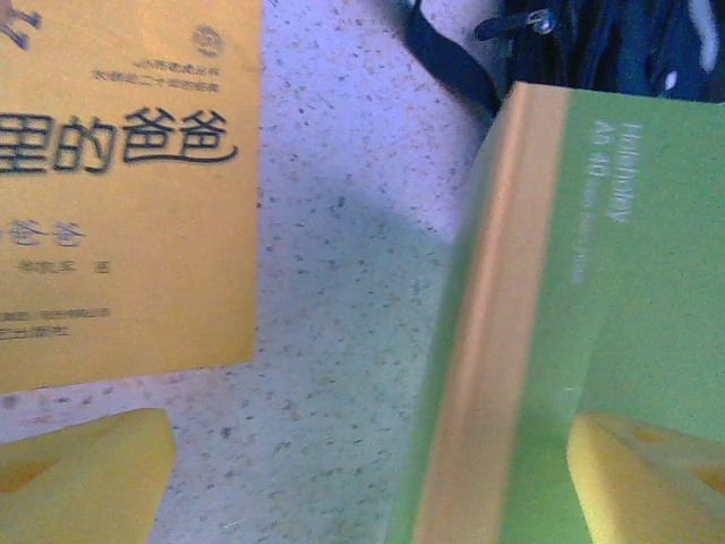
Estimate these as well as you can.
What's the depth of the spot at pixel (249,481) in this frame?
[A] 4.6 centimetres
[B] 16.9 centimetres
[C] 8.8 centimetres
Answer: [B] 16.9 centimetres
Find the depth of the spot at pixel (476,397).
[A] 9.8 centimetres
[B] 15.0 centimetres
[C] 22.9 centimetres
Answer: [A] 9.8 centimetres
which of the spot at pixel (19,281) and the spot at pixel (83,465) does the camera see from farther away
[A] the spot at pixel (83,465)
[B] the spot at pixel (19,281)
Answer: [B] the spot at pixel (19,281)
